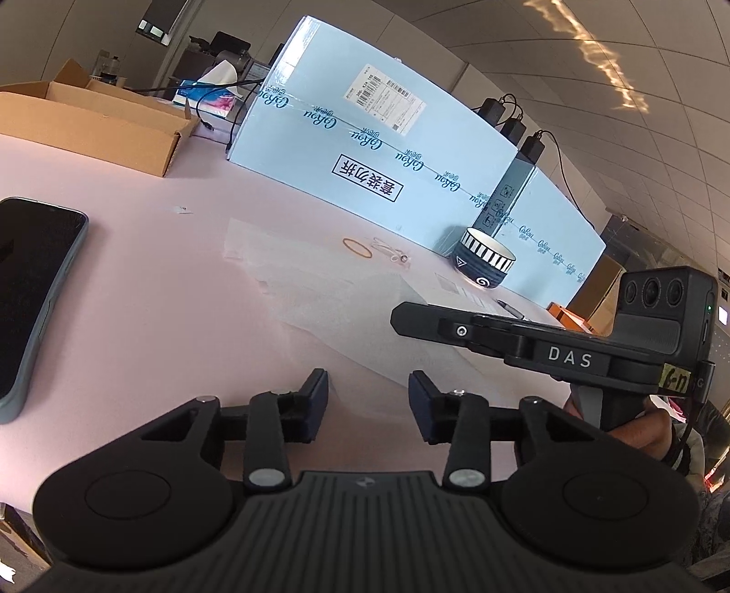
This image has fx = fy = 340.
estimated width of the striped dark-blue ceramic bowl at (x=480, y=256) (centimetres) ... 10.8
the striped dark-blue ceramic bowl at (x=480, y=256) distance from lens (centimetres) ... 58.7
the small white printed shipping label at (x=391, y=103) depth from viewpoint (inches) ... 20.2
